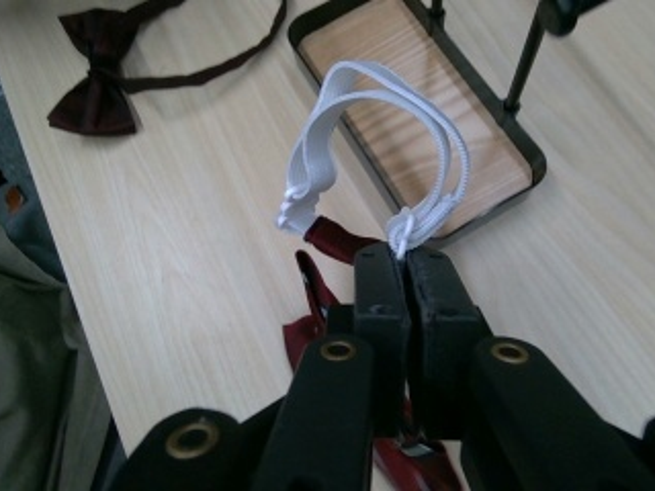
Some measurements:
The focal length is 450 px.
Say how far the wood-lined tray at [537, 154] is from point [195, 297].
approx. 250 mm
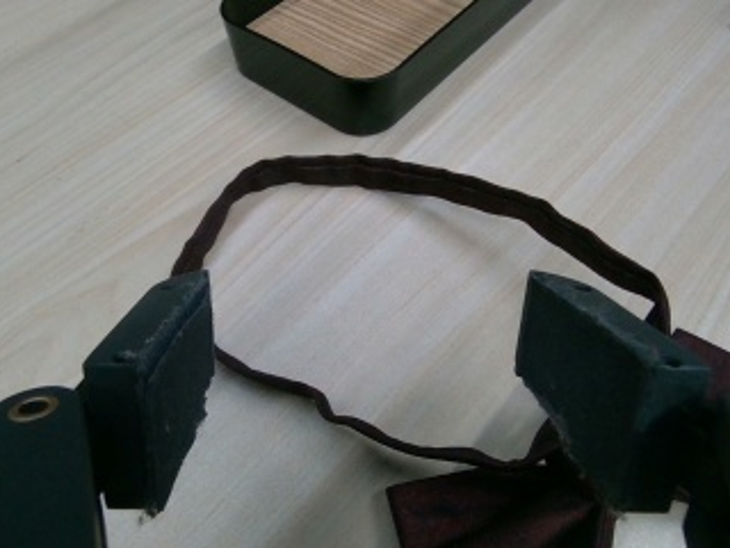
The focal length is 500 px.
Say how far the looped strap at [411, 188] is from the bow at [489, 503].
approx. 118 mm
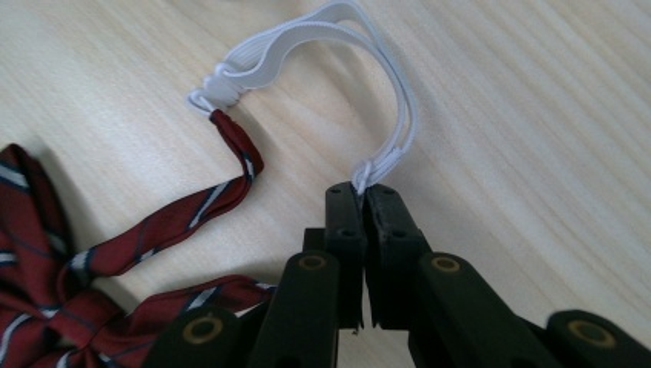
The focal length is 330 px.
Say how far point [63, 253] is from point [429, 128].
approx. 148 mm
